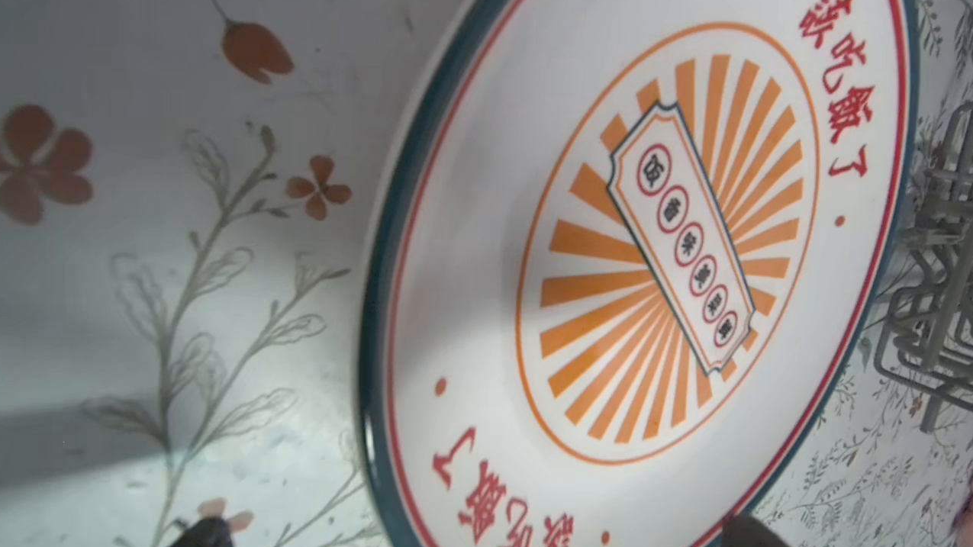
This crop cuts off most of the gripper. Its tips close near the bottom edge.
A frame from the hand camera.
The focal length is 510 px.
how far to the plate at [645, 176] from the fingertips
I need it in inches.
3.2

